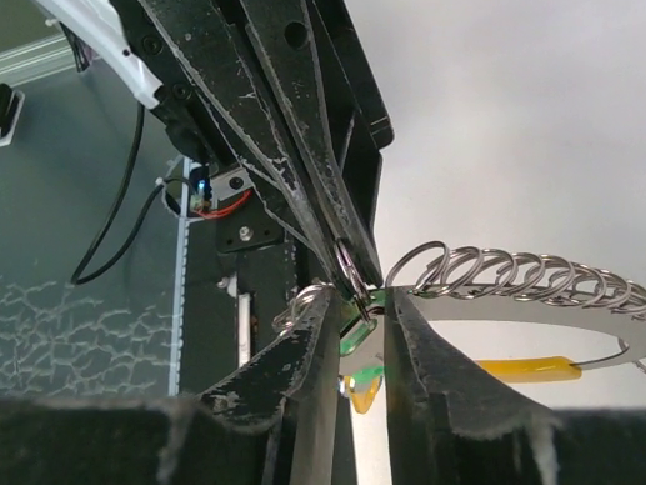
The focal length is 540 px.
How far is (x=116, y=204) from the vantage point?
623mm

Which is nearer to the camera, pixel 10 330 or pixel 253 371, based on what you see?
pixel 253 371

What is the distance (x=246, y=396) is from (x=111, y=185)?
62.2 centimetres

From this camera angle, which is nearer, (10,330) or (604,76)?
(604,76)

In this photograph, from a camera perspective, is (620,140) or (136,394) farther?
(136,394)

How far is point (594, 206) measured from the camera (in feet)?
1.461

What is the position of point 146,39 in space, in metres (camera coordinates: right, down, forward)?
(-0.060, -0.070, 0.189)

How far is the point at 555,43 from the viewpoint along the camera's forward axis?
53.0cm

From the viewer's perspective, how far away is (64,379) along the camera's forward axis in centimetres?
54.9

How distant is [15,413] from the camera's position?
0.117ft

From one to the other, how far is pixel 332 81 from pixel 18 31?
85.3 cm

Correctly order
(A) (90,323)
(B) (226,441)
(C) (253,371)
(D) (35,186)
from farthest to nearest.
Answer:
(D) (35,186)
(A) (90,323)
(C) (253,371)
(B) (226,441)

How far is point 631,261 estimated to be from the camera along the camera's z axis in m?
0.416

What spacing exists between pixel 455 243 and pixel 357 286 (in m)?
0.332

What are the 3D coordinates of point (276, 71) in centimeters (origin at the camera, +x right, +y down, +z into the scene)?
(-1.4, -5.3, 16.9)

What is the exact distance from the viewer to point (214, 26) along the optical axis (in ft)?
0.559

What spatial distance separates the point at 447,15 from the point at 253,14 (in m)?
0.494

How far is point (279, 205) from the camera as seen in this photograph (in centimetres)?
21.6

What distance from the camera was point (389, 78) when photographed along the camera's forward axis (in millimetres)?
584

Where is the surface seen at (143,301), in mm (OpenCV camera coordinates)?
(-180, 60, 558)

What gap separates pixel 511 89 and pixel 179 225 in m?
0.372

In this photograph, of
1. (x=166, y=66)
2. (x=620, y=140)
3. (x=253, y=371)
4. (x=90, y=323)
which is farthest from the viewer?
(x=90, y=323)

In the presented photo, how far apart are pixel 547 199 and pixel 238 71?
1.213 feet
